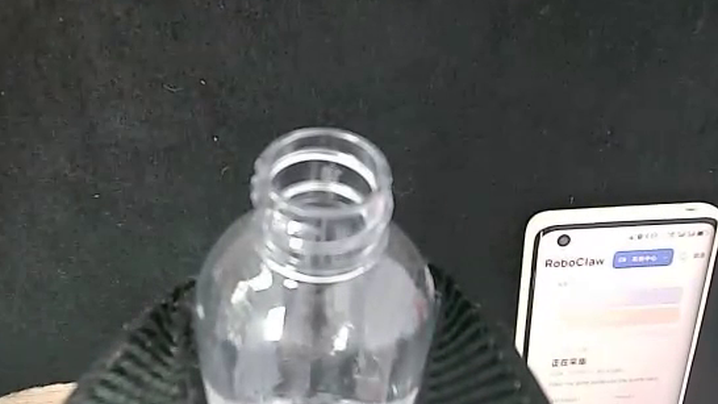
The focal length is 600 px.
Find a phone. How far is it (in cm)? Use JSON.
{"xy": [614, 279], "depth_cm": 24.6}
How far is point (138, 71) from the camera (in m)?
0.209
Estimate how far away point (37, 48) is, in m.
0.205
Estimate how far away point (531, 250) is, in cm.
24.0
